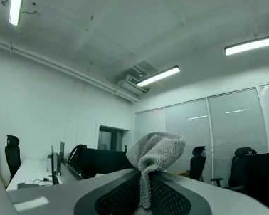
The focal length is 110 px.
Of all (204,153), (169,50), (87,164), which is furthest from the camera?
(169,50)

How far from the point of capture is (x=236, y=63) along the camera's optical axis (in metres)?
1.823

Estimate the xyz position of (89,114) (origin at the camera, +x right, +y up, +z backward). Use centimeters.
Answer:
(-124.6, -17.3, -288.3)

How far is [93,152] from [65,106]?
2173mm

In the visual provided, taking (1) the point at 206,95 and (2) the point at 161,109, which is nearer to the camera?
(1) the point at 206,95

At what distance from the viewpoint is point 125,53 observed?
2812 millimetres

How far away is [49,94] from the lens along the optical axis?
7.419 ft

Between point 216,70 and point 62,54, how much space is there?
3.967 metres

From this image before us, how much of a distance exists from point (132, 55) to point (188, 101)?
1941mm

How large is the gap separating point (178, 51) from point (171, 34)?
2.177 ft

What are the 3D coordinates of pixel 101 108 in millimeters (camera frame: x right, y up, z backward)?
(-973, -24, -3201)

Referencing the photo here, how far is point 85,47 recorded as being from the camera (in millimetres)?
2520

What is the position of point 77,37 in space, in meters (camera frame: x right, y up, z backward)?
(-1.334, 1.617, -2.185)

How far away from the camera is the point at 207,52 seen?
2.397 metres

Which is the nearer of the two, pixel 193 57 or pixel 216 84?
pixel 216 84

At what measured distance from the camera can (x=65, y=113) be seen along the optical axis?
244.1cm

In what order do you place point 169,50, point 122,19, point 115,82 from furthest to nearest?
point 115,82 > point 169,50 > point 122,19

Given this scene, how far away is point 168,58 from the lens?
294.0 cm

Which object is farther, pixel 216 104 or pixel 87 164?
pixel 216 104

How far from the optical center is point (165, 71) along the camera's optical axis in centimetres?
228.2

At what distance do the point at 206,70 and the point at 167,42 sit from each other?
1221 millimetres

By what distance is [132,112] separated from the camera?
12.970ft

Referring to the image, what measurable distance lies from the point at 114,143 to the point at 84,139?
1.230 meters
